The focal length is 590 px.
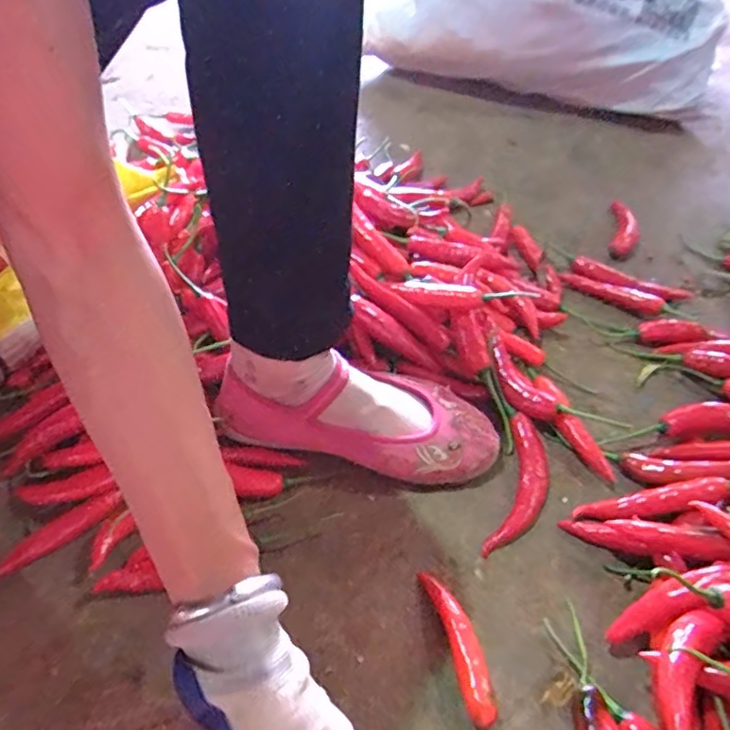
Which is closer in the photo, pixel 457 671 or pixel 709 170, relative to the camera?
pixel 457 671

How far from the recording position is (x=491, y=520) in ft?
1.46

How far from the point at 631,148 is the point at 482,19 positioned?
266mm

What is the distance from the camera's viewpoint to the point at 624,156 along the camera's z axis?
2.525 feet

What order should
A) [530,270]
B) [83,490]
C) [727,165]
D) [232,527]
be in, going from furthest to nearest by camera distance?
[727,165] → [530,270] → [83,490] → [232,527]

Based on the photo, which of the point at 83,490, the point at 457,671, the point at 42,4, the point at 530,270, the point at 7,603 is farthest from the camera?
the point at 530,270

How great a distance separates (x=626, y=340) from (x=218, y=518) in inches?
16.87

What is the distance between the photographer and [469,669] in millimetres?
367

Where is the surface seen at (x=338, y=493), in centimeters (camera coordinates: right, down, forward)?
(-2.1, 10.0, 46.0)

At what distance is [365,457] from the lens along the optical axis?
0.46 metres

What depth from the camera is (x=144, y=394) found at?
0.30m

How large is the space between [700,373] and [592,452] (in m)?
0.14

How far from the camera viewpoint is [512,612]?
41.0 cm

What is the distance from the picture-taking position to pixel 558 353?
0.56 metres

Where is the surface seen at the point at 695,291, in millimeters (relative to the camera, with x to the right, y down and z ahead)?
(342, -76, 612)

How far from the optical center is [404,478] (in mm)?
459

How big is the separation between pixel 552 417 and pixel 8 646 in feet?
1.41

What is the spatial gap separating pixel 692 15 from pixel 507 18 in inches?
9.42

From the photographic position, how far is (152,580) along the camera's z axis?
1.338 feet

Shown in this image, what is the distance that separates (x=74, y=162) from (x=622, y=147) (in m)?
0.73

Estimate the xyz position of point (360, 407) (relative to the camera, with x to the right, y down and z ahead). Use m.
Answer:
(-0.003, 0.032, 0.444)

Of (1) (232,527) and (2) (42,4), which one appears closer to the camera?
(2) (42,4)

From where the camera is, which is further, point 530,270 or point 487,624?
point 530,270
